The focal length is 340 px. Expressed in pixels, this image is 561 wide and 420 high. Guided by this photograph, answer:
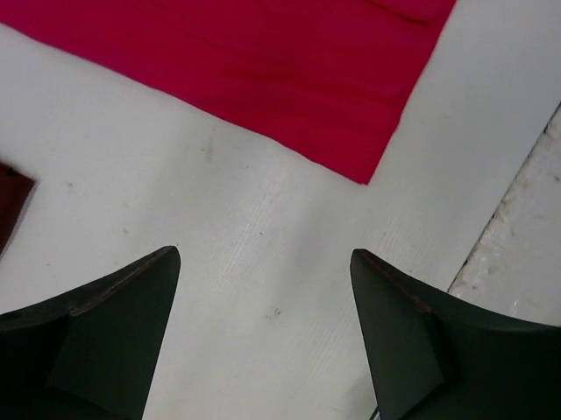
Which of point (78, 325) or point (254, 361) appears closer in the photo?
point (78, 325)

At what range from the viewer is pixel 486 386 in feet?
0.197

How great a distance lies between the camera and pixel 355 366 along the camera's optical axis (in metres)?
0.353

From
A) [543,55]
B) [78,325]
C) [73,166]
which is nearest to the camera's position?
[78,325]

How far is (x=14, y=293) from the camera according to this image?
396 mm

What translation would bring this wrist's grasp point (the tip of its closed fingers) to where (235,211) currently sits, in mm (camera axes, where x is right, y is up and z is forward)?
(-39, 22, 217)

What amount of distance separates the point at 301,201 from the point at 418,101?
156 millimetres

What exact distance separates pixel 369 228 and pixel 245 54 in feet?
0.734

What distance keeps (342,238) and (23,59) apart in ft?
1.358

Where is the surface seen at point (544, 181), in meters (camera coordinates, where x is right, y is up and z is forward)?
(0.264, 0.034, 0.333)

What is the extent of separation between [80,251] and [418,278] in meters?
0.371

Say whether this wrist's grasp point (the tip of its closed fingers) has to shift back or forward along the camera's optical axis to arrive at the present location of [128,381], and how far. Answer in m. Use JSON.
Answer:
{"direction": "back", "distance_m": 0.048}

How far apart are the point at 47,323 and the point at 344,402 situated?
14.00 inches

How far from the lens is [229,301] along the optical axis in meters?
0.368

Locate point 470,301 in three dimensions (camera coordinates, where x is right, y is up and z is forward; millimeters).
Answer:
(195, -86, 341)

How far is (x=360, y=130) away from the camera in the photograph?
348 millimetres

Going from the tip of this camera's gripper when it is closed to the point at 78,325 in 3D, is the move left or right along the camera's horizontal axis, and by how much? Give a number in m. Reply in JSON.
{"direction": "left", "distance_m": 0.038}

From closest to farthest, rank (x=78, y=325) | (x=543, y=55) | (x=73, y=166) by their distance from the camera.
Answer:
(x=78, y=325) → (x=543, y=55) → (x=73, y=166)

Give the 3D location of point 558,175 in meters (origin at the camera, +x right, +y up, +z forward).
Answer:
(0.276, 0.039, 0.331)

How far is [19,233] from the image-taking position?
395 millimetres

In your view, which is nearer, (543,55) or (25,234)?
(543,55)

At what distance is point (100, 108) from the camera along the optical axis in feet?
1.255

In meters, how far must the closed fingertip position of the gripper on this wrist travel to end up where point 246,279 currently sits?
0.224

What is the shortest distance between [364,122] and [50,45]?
363 mm

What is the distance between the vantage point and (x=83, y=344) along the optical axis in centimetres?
7.7

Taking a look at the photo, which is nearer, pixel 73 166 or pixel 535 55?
pixel 535 55

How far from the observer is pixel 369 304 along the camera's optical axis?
0.122 metres
